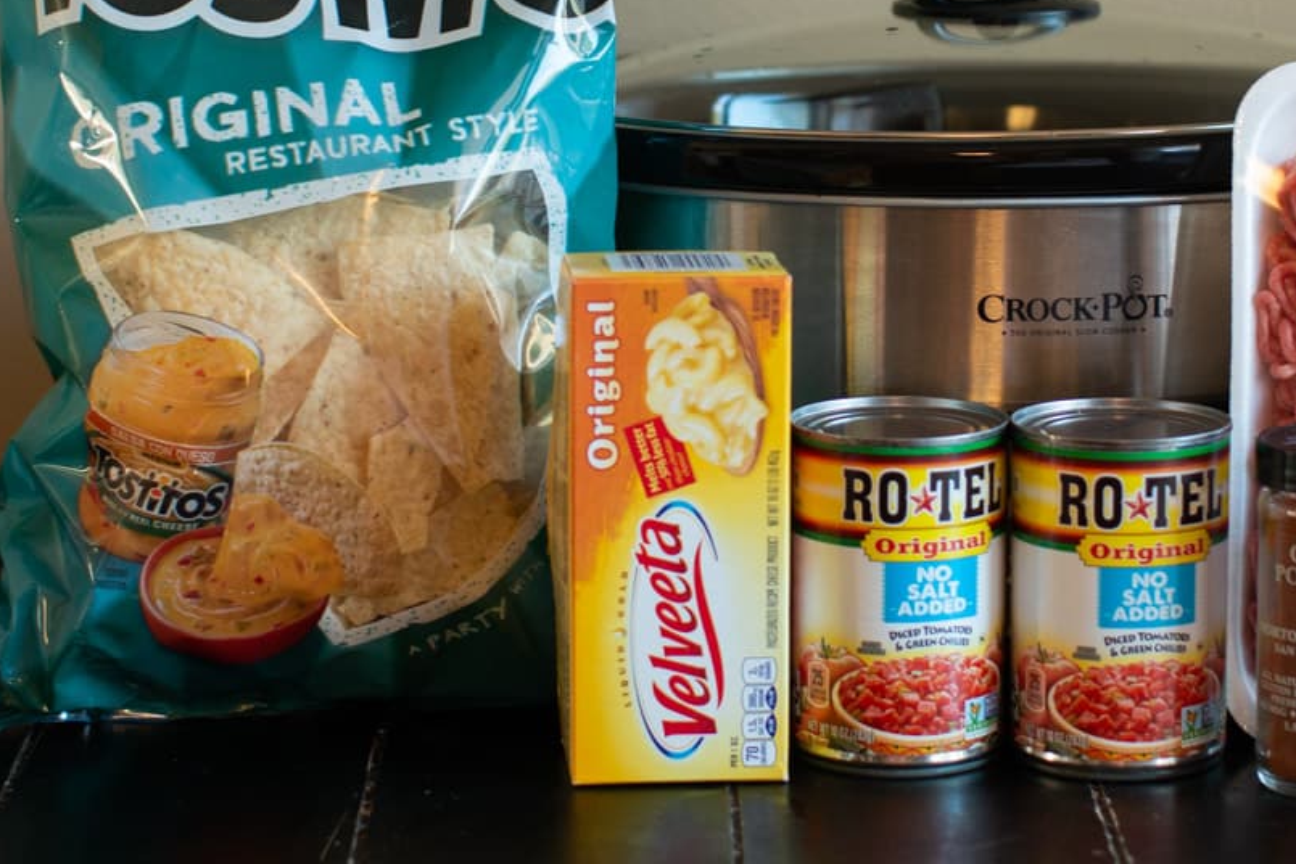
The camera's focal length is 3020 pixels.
The bigger of the two, the velveeta box @ <672, 515> or the ro-tel can @ <899, 581>, is the velveeta box.
A grasp on the ro-tel can @ <899, 581> requires a jaw opening of about 62 millimeters.
The velveeta box @ <672, 515> is approximately 69 millimeters in width.
In the real scene, the velveeta box @ <672, 515> and the ro-tel can @ <899, 581> are separated by 69 millimeters, point to point.
